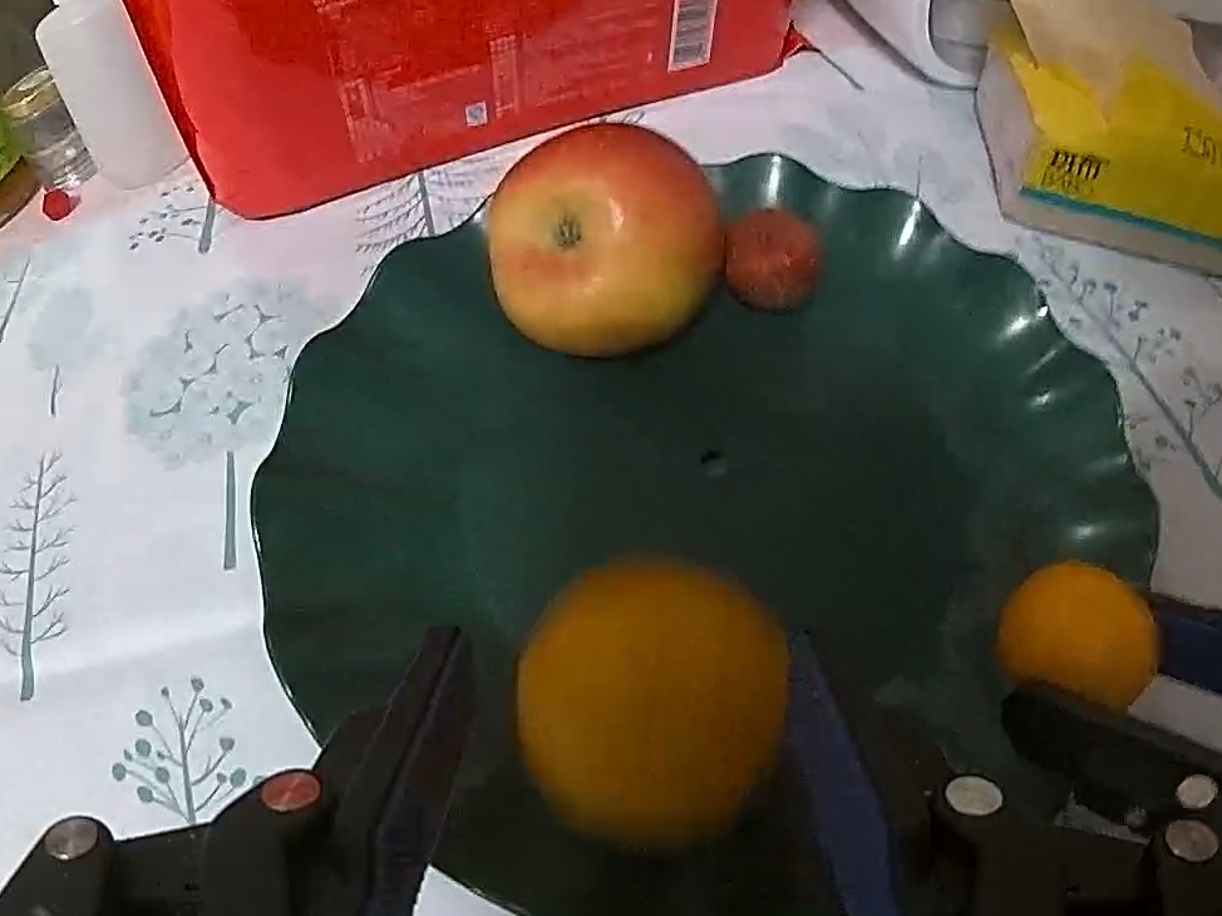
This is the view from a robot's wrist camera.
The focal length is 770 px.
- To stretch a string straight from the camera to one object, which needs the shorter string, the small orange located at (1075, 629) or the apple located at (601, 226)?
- The small orange.
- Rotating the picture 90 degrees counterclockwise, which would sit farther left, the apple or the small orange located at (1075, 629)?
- The apple.
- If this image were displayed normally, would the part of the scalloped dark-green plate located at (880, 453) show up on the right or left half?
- Right.
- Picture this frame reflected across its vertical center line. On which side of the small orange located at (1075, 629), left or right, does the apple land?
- Right.
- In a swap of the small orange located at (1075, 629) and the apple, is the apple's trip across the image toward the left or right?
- Right.
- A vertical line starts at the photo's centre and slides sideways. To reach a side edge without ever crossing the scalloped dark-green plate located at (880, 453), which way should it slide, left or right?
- Left.
